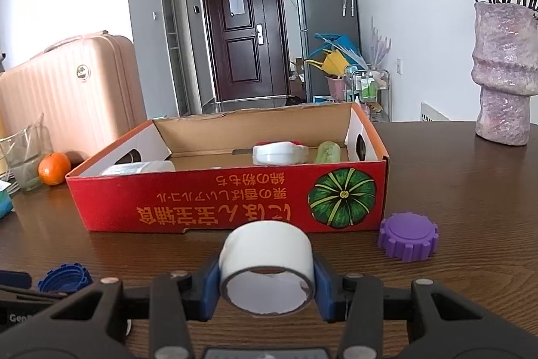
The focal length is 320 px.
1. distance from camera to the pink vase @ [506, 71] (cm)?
37.9 cm
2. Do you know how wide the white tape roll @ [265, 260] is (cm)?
3.6 cm
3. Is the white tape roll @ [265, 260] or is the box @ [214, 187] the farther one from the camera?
The box
